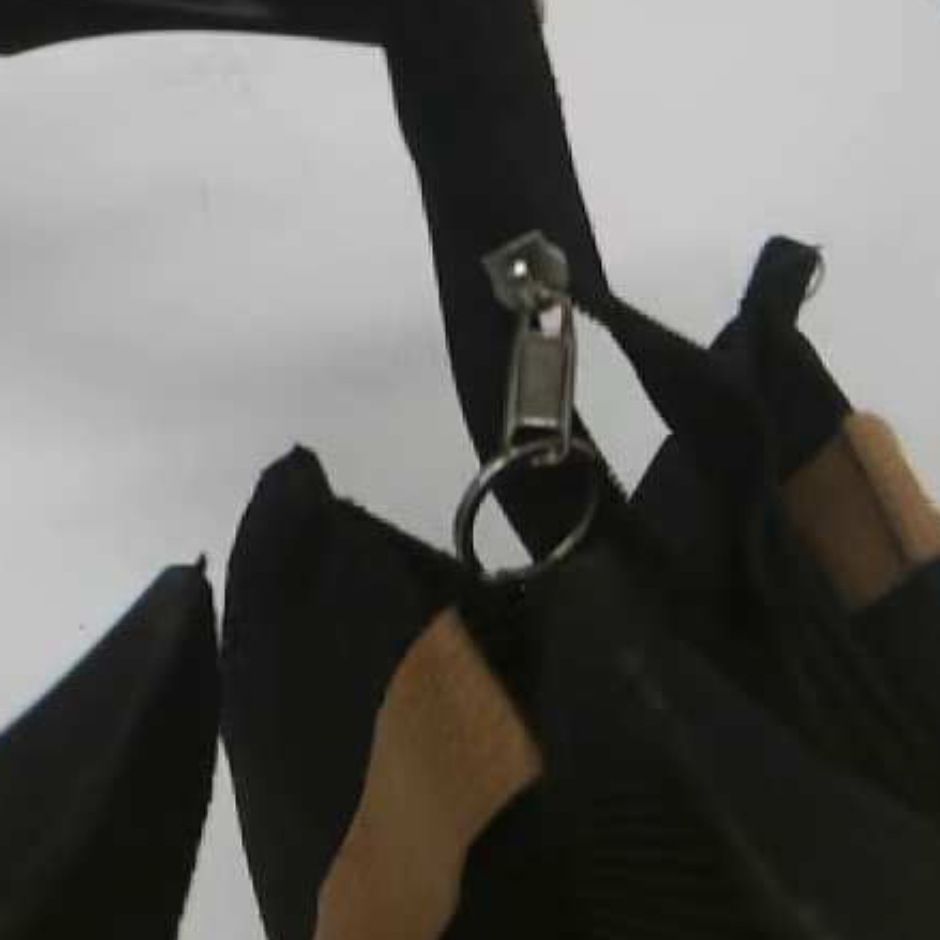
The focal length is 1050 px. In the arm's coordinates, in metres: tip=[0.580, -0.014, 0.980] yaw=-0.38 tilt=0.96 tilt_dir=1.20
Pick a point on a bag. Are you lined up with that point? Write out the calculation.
Bag: pixel (703, 746)
Spot straight below the gripper: (383, 896)
Error right in the image ≈ 0.025 m
Error up in the image ≈ -0.020 m (as if seen from straight overhead; perspective puts the point's pixel above the landing spot)
Image right, in the arm's axes = (cos(yaw), sin(yaw)) = (cos(-0.38), sin(-0.38)) = (0.929, -0.371)
Image up, in the arm's axes = (-sin(yaw), cos(yaw)) = (0.371, 0.929)
Move = error right × image right + error up × image up = 0.025 × (0.929, -0.371) + (-0.020) × (0.371, 0.929) = (0.016, -0.028) m
Target = tip + move = (0.580, -0.014) + (0.016, -0.028) = (0.596, -0.042) m
Distance to move = √(0.016² + (-0.028)²) = 0.032 m
Lined up (within 0.02 m)? 0.032 ≥ 0.02, so no
